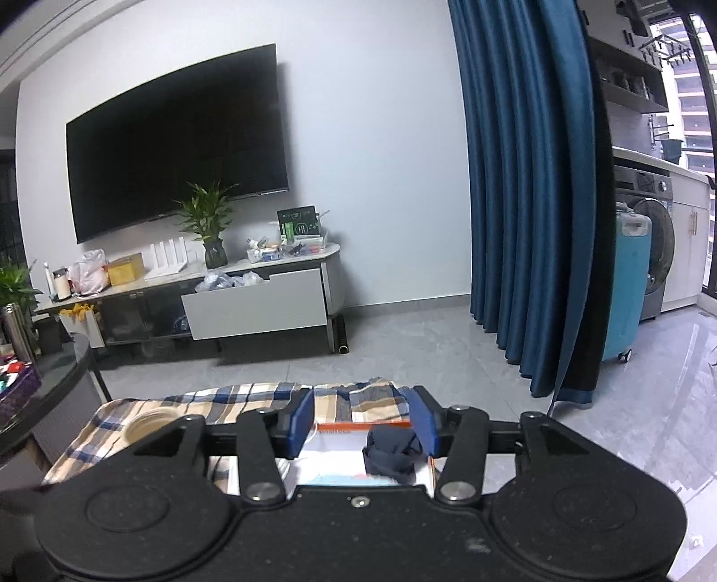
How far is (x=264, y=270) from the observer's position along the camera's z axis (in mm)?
1300

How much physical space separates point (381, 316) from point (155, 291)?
1.164 m

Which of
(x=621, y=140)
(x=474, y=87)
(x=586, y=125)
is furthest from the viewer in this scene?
(x=621, y=140)

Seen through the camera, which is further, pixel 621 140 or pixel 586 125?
pixel 621 140

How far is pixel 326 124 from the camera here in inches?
56.13

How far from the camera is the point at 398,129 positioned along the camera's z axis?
1.440m

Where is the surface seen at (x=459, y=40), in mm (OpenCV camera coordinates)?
(457, -1289, 1112)

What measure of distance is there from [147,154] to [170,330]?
37.24 inches

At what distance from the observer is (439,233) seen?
1655mm

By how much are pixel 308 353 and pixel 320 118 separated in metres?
1.133

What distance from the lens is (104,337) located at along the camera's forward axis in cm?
136.9

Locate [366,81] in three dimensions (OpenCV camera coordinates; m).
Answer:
(0.024, -1.142, 1.341)

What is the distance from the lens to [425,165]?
1.515 meters

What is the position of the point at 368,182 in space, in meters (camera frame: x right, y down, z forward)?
(0.032, -0.648, 1.547)

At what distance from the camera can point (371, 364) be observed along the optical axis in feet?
4.500

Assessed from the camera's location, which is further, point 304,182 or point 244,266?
point 304,182

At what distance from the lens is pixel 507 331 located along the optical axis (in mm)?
1278

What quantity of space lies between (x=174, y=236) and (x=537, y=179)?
66.36 inches

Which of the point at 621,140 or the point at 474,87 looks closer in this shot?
the point at 474,87

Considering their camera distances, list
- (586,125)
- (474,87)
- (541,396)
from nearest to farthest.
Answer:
(586,125)
(541,396)
(474,87)

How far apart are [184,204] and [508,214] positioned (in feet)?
4.488

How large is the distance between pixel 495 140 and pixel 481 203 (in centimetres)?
30.8

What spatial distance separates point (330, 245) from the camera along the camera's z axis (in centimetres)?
151.8
